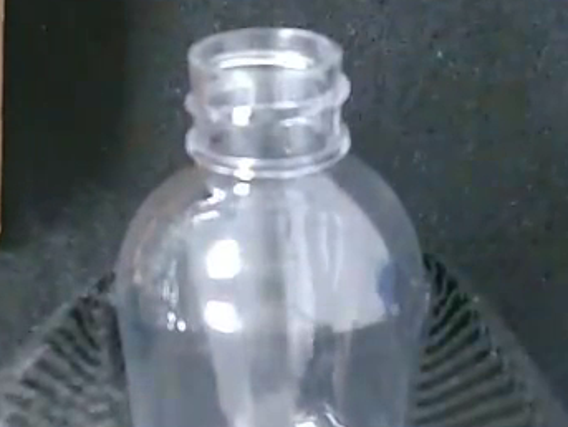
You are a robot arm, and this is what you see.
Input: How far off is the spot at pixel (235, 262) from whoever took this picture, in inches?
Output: 4.1 inches
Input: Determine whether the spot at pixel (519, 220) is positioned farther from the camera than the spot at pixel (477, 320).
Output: yes
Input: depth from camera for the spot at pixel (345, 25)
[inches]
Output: 6.1 inches
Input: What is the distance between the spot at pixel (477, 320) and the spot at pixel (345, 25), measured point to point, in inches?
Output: 2.9 inches
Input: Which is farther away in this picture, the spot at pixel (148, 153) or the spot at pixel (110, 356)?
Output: the spot at pixel (148, 153)
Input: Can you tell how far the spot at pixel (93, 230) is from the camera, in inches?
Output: 6.3 inches
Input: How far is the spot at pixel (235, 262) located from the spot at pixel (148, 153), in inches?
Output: 2.4 inches
